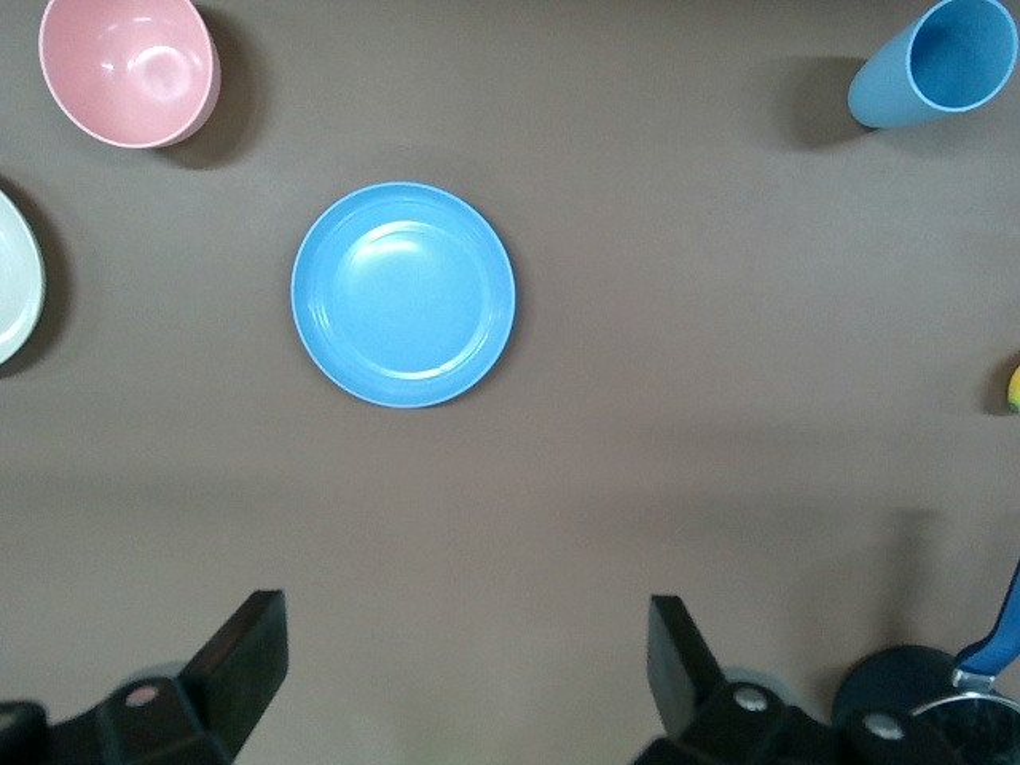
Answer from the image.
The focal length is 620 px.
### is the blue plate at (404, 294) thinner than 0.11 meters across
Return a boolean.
false

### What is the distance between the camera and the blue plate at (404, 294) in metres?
0.562 meters

